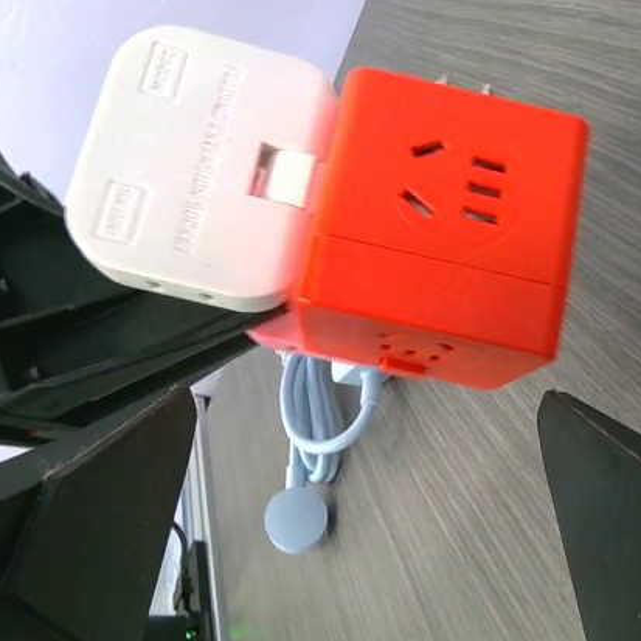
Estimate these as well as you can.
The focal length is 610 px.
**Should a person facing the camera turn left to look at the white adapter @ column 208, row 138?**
no

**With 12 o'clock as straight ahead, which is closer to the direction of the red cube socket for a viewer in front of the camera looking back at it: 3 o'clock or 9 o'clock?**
9 o'clock

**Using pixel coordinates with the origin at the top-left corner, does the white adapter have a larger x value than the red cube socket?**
no

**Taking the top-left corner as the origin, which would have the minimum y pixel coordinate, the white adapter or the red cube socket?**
the white adapter

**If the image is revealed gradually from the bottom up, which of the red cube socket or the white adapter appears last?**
the white adapter

